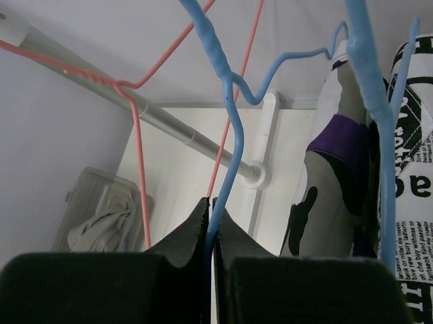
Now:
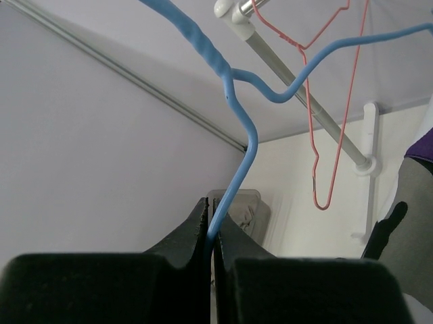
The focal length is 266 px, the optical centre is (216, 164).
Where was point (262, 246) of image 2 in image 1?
[143, 242]
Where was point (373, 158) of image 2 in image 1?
[262, 168]
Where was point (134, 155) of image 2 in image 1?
out of view
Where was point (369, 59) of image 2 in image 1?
[272, 48]
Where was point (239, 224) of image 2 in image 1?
[120, 209]
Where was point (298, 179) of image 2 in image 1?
[185, 168]
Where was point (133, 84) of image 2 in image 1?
out of view
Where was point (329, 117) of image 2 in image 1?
[205, 144]
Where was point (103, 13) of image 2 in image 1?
out of view
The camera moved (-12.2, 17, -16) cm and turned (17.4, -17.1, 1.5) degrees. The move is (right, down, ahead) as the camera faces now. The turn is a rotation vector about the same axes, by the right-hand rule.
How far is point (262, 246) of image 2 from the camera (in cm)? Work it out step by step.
Match in image 1: (143, 242)
Lens distortion: small
Without the rotation = (143, 242) rotated by (-17.4, 17.1, -1.5) degrees = (224, 338)
Disparity in y = 338 - 246 = 92 px
Pixels from centre = 338 - 164 = 174 px
Depth = (focal length * move down - pixels from centre * move ahead) / disparity = (266 * 17 - 174 * (-16)) / 92 = (4522 - (-2784)) / 92 = 7306 / 92 = 79.4 cm
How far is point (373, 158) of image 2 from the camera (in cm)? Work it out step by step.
Match in image 1: (262, 168)
Lens distortion: small
Without the rotation = (262, 168) rotated by (-17.4, 17.1, -1.5) degrees = (358, 255)
Disparity in y = 255 - 158 = 97 px
Pixels from centre = 255 - 164 = 91 px
Depth = (focal length * move down - pixels from centre * move ahead) / disparity = (266 * 17 - 91 * (-16)) / 97 = (4522 - (-1456)) / 97 = 5978 / 97 = 61.6 cm
